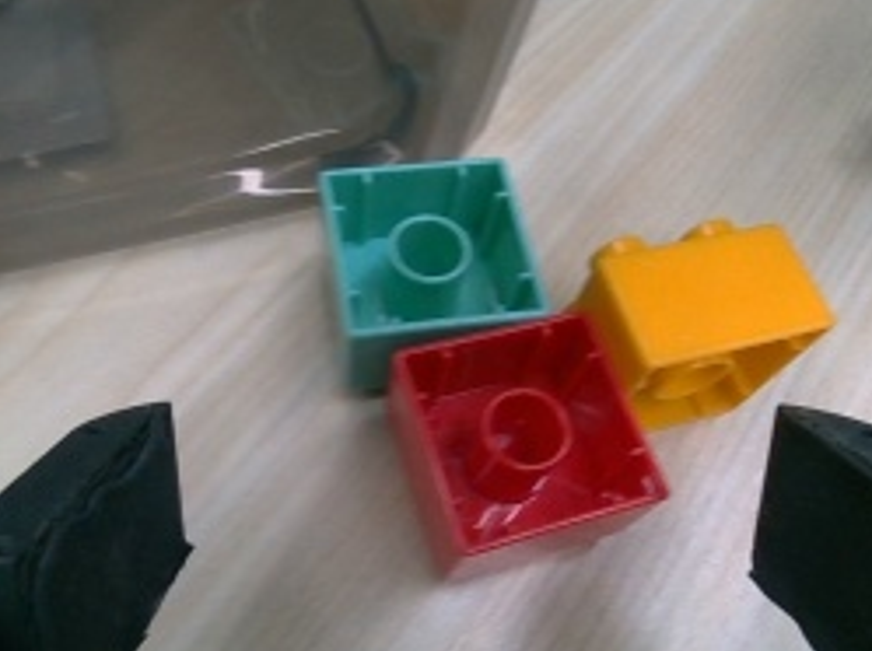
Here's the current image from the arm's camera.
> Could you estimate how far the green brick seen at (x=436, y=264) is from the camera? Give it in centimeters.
Looks like 13 cm.
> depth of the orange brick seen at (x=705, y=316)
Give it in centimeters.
11 cm.
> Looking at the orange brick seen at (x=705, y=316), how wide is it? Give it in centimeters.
Approximately 3 cm.
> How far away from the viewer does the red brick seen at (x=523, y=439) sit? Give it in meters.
The red brick seen at (x=523, y=439) sits about 0.12 m away.
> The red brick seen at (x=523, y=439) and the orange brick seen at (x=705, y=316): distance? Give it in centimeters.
My estimate is 3 cm.
